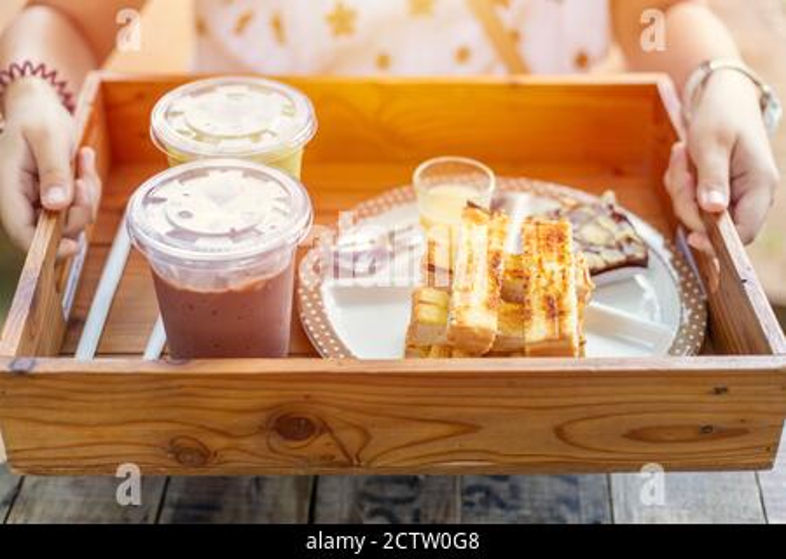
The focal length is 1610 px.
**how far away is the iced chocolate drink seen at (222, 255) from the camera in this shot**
83.3 centimetres

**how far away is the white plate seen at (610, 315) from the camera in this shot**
95.1 centimetres

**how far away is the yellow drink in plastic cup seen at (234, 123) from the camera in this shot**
94.3 centimetres

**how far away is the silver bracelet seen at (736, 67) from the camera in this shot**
104.5 centimetres

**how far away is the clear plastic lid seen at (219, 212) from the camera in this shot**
85.9 centimetres

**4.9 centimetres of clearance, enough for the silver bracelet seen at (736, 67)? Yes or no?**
no

